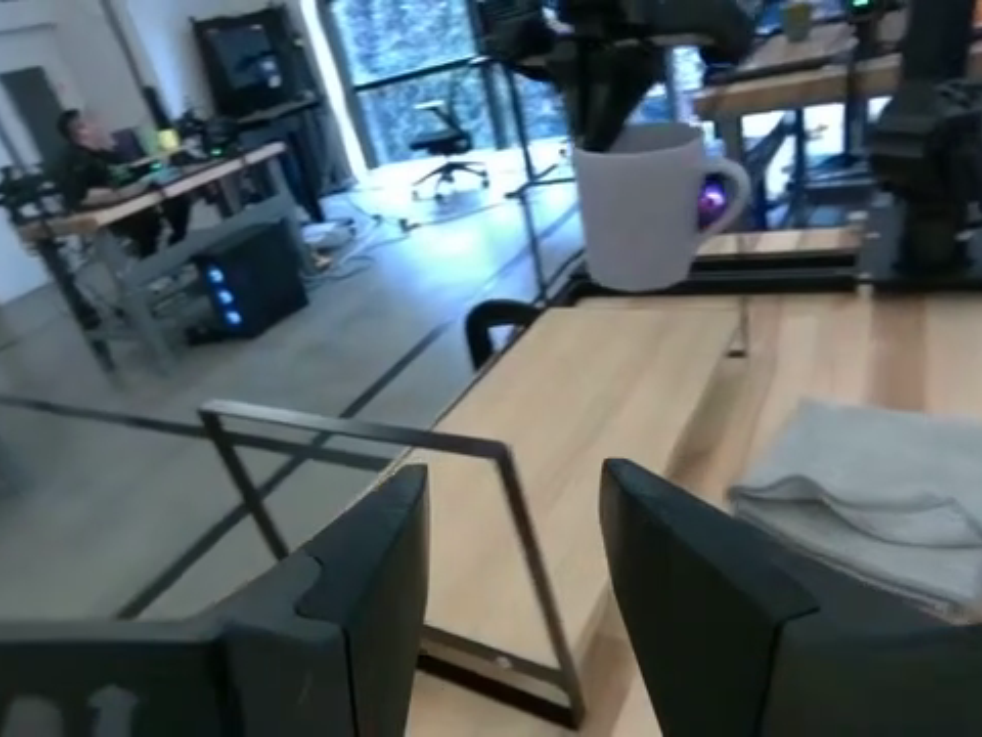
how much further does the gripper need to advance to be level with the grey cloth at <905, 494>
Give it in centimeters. 25.7 cm.
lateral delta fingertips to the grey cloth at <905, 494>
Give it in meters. 0.267 m to the right.
